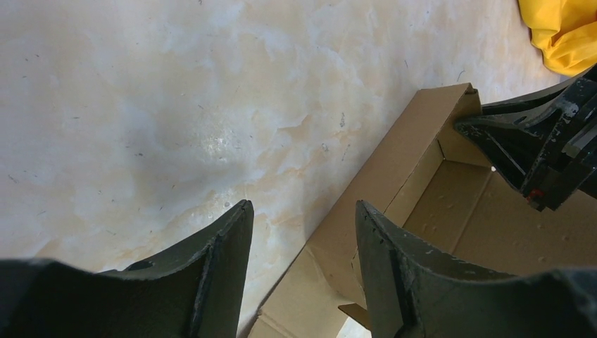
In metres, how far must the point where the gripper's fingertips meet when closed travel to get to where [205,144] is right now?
0.063

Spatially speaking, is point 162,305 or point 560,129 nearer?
point 162,305

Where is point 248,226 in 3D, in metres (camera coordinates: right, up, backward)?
(-0.025, -0.026, -0.137)

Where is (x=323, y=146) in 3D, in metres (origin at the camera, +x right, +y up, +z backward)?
(0.014, 0.016, -0.215)

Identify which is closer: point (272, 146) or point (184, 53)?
point (184, 53)

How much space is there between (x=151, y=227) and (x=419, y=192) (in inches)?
9.63

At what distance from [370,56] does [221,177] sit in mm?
147

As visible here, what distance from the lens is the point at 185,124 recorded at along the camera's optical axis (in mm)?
153

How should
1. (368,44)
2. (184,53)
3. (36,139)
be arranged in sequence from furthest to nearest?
(368,44), (184,53), (36,139)

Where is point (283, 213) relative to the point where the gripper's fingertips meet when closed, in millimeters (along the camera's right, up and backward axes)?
(-13, -10, -52)

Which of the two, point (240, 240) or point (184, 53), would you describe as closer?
point (240, 240)

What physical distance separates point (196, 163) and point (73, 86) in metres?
0.061

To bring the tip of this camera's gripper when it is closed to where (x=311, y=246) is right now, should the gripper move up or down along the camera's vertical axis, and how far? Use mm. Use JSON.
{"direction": "down", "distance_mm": 36}

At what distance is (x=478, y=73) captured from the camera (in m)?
0.354

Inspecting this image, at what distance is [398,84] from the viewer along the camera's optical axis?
260 millimetres

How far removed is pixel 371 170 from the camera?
9.37 inches

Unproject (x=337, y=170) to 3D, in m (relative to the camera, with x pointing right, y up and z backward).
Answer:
(0.025, -0.001, -0.228)

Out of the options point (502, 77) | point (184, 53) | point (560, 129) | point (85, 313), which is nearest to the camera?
point (85, 313)

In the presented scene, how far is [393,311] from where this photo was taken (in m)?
0.084

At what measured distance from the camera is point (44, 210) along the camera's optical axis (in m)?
0.123

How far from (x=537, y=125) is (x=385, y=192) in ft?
0.337

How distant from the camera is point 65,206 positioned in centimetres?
12.7

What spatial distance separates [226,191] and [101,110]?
72 millimetres

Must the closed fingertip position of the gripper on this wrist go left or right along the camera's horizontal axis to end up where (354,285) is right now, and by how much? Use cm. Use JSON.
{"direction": "right", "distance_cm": 3.5}

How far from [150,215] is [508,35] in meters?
0.467

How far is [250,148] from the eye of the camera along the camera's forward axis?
0.586 feet

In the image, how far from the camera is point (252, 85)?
0.570 ft
